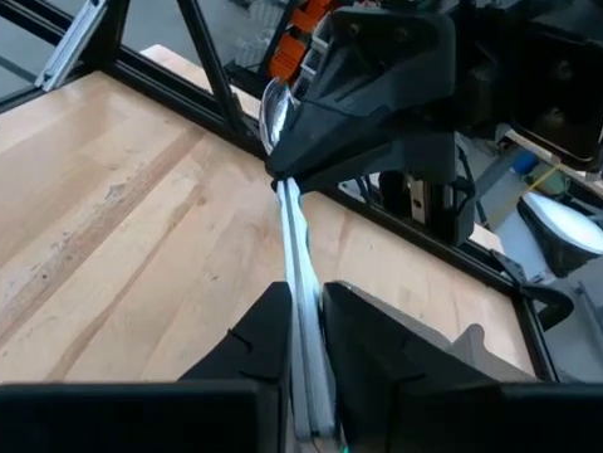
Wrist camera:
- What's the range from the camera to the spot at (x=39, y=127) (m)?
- 0.436 metres
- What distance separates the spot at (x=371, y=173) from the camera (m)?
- 0.180 metres
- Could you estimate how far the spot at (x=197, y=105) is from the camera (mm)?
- 605 millimetres
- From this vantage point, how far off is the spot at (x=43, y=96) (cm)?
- 47.9 centimetres
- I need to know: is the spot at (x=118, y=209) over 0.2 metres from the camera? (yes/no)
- yes
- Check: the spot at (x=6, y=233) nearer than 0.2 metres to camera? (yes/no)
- no
